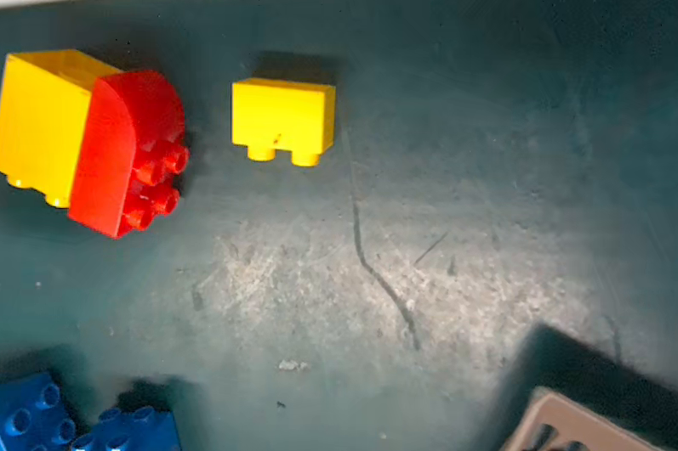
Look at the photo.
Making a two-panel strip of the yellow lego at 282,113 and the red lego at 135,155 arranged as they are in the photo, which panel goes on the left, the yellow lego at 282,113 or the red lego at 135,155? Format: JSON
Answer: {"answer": "the red lego"}
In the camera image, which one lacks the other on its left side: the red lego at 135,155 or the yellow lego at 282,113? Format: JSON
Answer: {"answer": "the red lego"}
